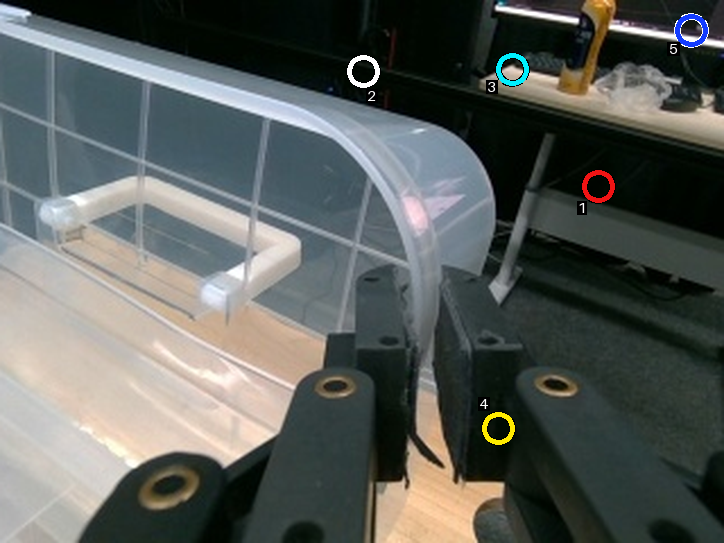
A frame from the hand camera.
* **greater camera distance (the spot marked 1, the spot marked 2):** the spot marked 1
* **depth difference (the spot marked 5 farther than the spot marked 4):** 1.09 meters
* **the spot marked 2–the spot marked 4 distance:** 1.05 meters
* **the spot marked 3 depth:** 1.16 meters
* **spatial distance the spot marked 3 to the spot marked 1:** 0.67 meters
